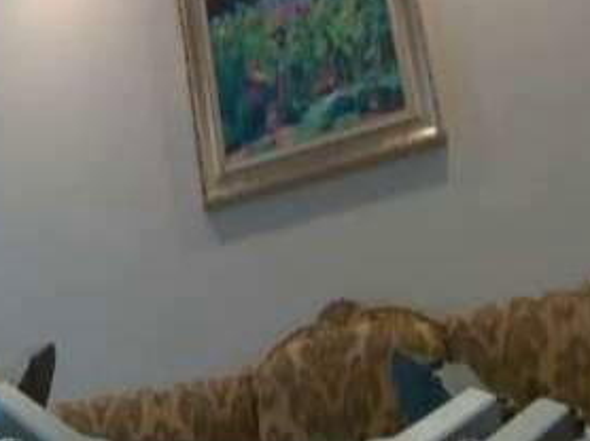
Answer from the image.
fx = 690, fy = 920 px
- What's the distance to the surface at (168,130) from the camera position? Measure in feet.
= 7.7
- How far off is the surface at (49,232) from whoever took this picture? Measure in feet.
= 7.7
- Where along the depth axis is the surface at (546,96), counting from the camera? Measure in feet.
= 7.3
